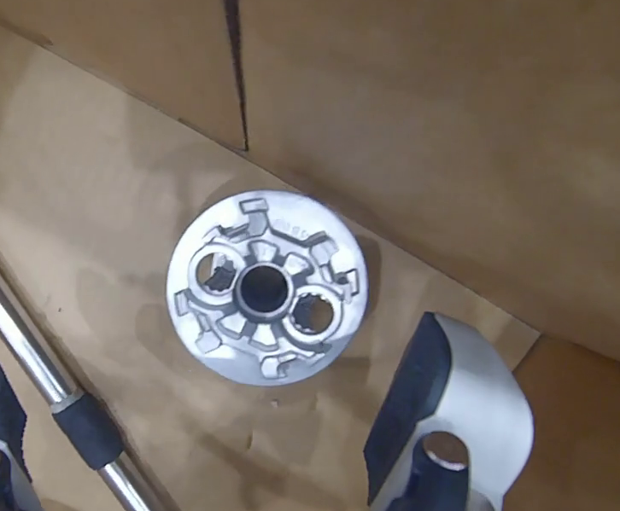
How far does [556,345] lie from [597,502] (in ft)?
0.219

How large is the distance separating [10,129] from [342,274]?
0.152m

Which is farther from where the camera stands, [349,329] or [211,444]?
[211,444]

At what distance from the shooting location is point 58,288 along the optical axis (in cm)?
16.9

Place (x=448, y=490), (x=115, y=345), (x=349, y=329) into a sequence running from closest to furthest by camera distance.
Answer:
(x=448, y=490) < (x=349, y=329) < (x=115, y=345)

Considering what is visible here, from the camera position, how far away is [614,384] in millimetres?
149

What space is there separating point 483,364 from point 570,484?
0.078 m

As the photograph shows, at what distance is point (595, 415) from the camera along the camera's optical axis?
146 millimetres

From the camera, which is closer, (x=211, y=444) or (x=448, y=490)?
(x=448, y=490)

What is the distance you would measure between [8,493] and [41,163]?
0.464ft

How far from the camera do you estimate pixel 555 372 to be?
0.174 metres

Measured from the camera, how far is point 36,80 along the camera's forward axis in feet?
0.517

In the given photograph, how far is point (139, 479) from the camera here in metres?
0.175

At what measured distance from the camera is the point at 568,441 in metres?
0.149

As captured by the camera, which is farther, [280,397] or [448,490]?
[280,397]

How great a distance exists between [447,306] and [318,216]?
0.294 ft

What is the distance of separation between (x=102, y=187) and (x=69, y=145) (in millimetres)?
22

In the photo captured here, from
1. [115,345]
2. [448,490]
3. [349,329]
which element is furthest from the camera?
[115,345]

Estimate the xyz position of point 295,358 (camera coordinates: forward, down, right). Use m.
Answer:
(0.128, 0.034, -0.005)

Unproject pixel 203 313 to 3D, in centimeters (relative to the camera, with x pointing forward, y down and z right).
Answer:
(12.4, 2.0, -3.3)

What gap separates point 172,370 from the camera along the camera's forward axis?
0.587 ft

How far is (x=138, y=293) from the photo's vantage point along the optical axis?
0.173m

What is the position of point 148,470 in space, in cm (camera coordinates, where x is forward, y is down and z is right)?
(18.3, 10.8, -7.9)
